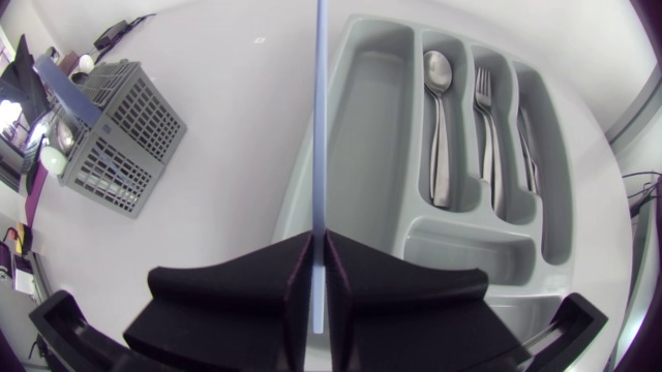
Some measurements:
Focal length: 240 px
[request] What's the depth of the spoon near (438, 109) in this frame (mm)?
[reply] About 232 millimeters from the camera.
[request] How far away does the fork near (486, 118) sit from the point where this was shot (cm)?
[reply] That's 22.3 centimeters.
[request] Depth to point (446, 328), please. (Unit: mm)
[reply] Point (446, 328) sits about 35 millimeters away.
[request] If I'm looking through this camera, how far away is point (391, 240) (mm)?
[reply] The depth is 152 millimeters.
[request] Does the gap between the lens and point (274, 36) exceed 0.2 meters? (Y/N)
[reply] Y
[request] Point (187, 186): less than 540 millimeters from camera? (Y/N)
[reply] Y
